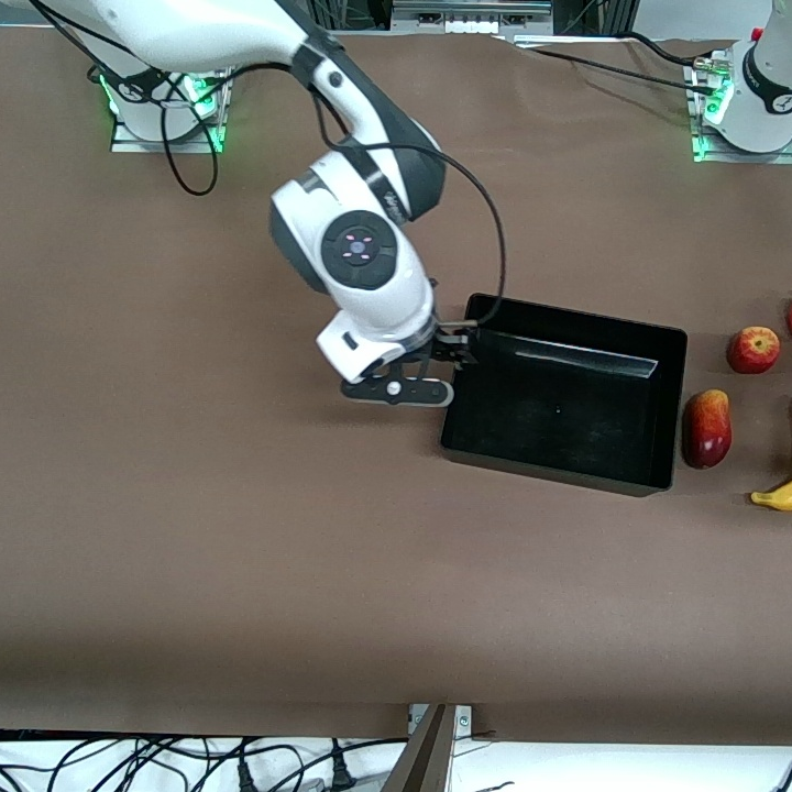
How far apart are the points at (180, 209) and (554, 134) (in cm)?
65.9
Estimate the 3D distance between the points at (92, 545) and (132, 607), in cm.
11.1
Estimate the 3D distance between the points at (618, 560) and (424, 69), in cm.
92.1
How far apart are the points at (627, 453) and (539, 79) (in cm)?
69.0
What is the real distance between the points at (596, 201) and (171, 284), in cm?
72.4
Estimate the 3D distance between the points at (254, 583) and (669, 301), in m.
0.773
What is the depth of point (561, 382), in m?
1.117
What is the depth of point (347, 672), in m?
0.986
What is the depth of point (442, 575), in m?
1.025
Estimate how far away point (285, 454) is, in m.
1.083
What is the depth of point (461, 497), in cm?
106.2
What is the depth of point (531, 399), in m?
1.107
